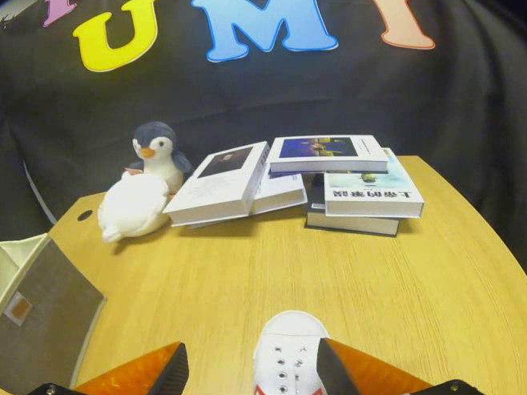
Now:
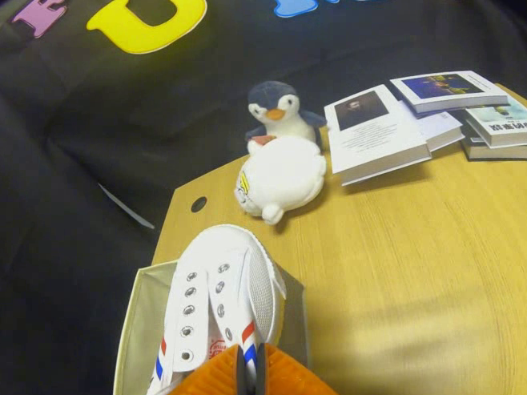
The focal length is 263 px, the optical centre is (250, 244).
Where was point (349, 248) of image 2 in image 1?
[149, 279]
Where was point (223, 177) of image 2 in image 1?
hidden
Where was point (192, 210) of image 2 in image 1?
[78, 218]
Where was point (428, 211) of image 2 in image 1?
[228, 263]
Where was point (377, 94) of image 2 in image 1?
[251, 150]
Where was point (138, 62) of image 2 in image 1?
[89, 78]
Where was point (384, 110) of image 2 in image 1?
[240, 165]
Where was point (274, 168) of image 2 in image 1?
[124, 197]
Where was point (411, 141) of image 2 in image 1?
[230, 196]
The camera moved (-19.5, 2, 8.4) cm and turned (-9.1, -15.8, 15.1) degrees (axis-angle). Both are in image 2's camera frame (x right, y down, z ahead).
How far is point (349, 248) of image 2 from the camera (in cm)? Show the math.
In image 1: (149, 279)
Lens distortion: too large to triangulate
Depth ≈ 39.5 cm
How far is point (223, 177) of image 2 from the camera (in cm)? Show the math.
In image 1: hidden, so can't triangulate
Depth ≈ 73.5 cm
